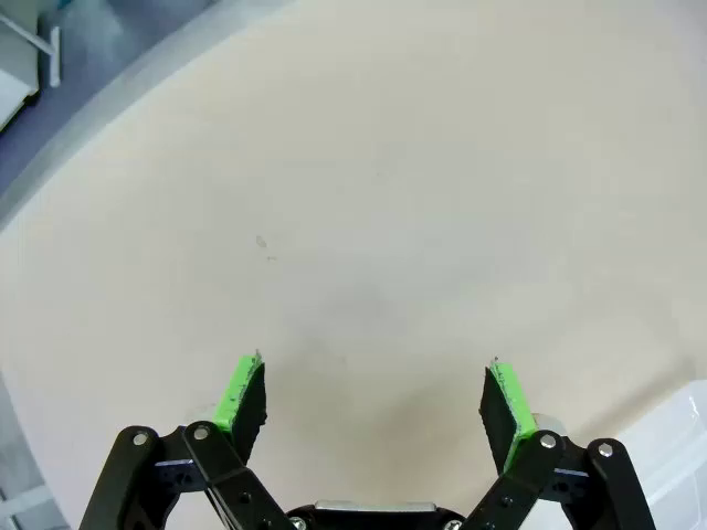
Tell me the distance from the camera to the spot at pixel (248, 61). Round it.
27 centimetres
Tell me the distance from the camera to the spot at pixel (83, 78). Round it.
111 centimetres
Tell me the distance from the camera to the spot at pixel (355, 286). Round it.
25 centimetres
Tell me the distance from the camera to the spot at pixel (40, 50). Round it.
118 centimetres
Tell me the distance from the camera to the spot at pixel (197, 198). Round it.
27 centimetres
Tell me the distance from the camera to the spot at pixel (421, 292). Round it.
24 centimetres
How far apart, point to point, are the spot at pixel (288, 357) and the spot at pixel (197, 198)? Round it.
13 centimetres
